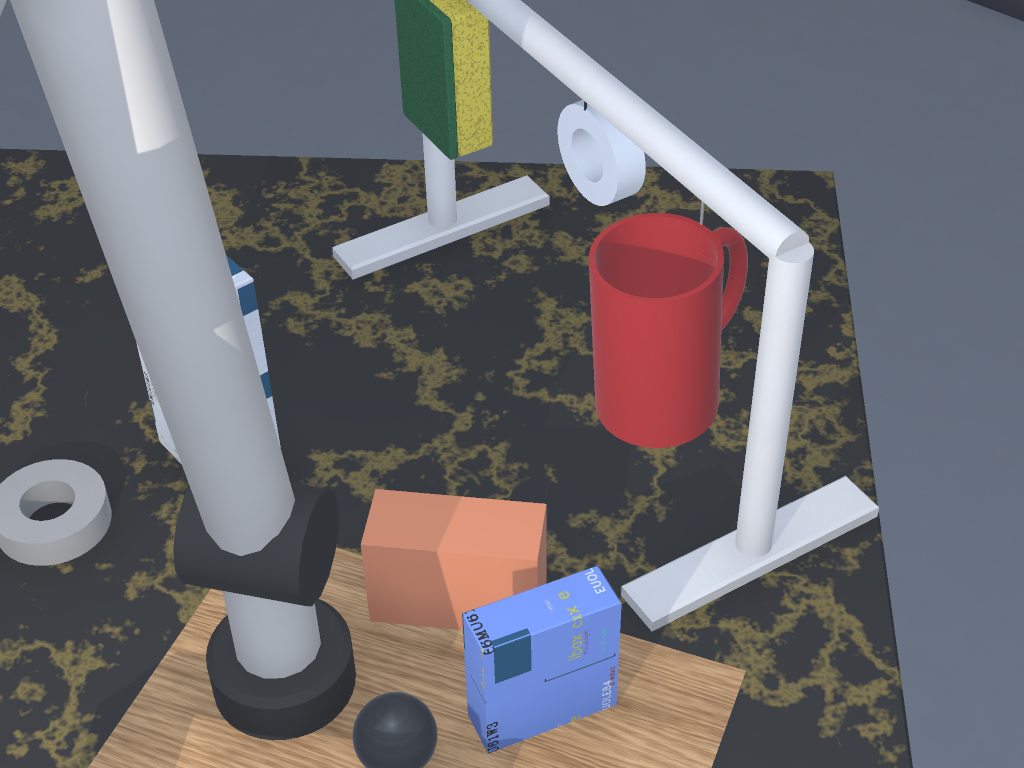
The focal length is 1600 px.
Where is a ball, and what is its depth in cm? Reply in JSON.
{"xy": [395, 732], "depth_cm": 78.2}
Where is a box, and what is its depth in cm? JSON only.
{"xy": [542, 658], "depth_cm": 78.4}
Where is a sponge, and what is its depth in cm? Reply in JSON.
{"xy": [446, 73], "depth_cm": 96.2}
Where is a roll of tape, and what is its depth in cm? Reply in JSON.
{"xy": [599, 156], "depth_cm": 92.9}
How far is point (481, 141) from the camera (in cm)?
100.8
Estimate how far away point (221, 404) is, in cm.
65.8
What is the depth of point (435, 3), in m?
0.955
